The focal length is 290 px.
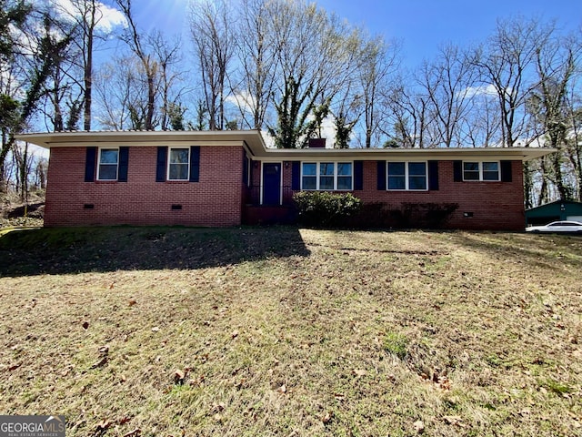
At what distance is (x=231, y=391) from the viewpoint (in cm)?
267

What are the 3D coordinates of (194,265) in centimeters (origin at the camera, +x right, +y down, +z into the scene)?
(-205, 99, 615)

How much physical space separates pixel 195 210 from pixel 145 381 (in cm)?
795

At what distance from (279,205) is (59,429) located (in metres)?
9.35

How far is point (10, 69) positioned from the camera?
13008 mm

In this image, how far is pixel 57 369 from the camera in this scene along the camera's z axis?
2.98 meters

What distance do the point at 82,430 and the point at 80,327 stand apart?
1.70 meters

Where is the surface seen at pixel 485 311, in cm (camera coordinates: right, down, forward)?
(264, 127, 395)

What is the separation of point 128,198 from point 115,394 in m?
9.16

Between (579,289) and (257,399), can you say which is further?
(579,289)

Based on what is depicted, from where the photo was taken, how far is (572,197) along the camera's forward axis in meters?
23.6

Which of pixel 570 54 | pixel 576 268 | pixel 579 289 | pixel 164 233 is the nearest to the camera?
pixel 579 289

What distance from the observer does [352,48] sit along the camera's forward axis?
20641mm

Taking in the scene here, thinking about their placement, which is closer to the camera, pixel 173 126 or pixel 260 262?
pixel 260 262

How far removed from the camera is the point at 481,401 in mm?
2564

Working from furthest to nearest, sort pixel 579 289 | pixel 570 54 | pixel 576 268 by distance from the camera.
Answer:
pixel 570 54 > pixel 576 268 > pixel 579 289

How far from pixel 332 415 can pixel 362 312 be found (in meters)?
1.67

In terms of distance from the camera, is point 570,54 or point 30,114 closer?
point 30,114

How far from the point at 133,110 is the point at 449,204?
23.4 metres

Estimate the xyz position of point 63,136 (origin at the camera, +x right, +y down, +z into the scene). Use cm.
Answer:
(-783, -283, 998)

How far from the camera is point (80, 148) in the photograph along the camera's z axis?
10.6 metres

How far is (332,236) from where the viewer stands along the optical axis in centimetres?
824

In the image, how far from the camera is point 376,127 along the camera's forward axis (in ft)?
83.1
